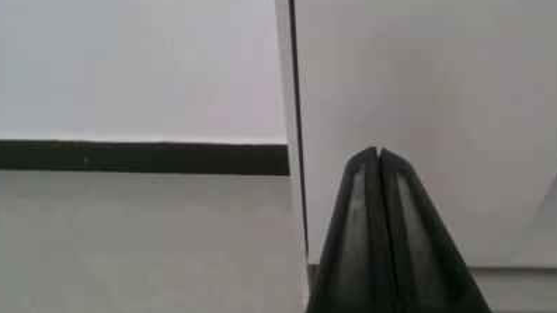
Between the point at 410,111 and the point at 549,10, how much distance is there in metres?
0.11

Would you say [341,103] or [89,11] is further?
[89,11]

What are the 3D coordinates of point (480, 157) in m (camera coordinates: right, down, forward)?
(0.165, 0.001, 0.357)

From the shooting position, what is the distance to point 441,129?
341 millimetres

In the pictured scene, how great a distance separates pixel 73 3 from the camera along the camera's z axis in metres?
0.59

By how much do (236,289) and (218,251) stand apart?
0.219 ft

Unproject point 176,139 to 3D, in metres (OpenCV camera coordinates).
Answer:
(-0.154, -0.025, 0.724)

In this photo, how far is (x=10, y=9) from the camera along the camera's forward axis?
608 millimetres

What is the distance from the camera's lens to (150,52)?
626 mm

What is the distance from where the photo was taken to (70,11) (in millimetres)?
600

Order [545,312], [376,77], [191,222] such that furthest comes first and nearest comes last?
[191,222], [545,312], [376,77]

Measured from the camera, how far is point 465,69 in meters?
0.30

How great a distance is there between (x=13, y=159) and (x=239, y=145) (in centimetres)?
36.3

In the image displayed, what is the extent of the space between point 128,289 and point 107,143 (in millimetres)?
228

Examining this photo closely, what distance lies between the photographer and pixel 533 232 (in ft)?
1.62

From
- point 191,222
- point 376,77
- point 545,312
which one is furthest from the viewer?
point 191,222

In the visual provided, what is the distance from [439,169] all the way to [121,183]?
1.806 feet

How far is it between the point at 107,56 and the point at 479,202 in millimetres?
501

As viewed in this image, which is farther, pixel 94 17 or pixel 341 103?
pixel 94 17

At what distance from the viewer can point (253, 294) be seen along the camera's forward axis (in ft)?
2.04

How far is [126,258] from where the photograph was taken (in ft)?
2.21

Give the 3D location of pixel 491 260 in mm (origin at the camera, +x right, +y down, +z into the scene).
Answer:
(232, 113, 466)

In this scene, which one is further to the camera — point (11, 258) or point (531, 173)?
point (11, 258)
